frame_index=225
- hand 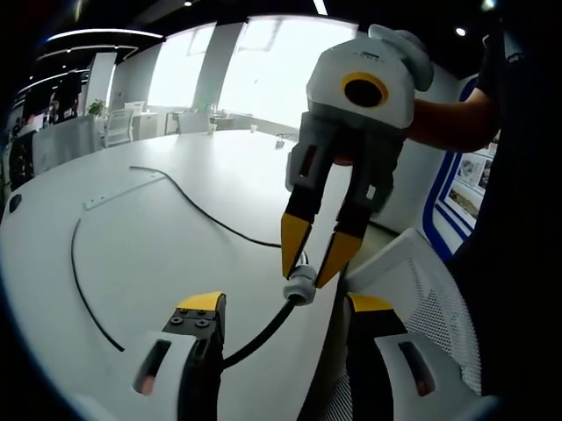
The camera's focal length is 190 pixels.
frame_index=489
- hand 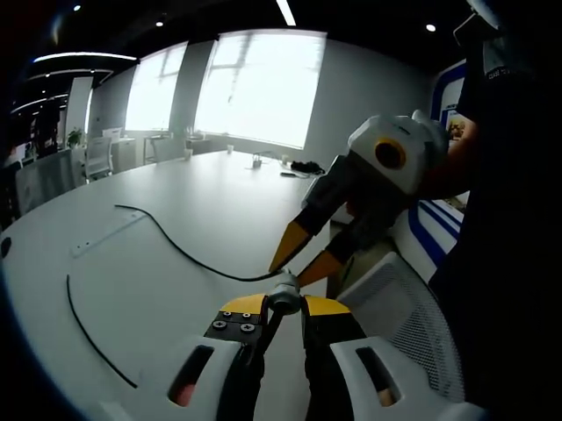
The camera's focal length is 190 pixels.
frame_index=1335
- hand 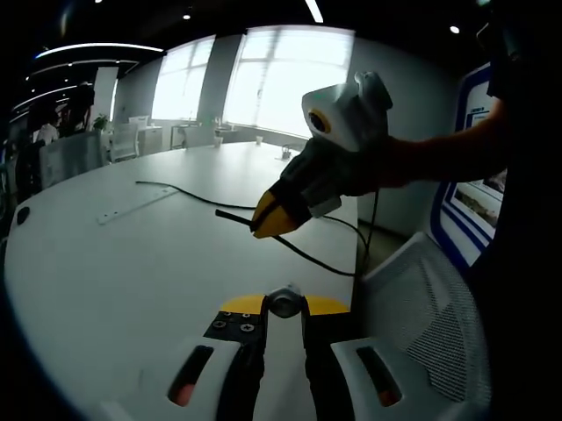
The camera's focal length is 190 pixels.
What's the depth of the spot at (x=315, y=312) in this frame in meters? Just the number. 0.09
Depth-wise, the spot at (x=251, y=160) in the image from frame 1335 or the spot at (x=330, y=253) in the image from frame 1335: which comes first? spot at (x=330, y=253) in the image from frame 1335
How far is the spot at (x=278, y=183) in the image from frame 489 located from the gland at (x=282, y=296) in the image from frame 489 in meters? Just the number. 1.04
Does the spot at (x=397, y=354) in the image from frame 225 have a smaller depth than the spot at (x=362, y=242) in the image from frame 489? Yes.
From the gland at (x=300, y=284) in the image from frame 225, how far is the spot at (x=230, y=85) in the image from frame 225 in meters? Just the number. 3.35
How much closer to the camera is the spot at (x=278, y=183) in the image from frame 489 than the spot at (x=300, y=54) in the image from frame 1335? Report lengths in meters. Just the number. 0.87
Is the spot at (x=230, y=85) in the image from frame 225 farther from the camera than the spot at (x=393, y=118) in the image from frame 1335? Yes.
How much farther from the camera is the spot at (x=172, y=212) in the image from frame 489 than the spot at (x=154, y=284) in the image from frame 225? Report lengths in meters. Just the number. 0.33
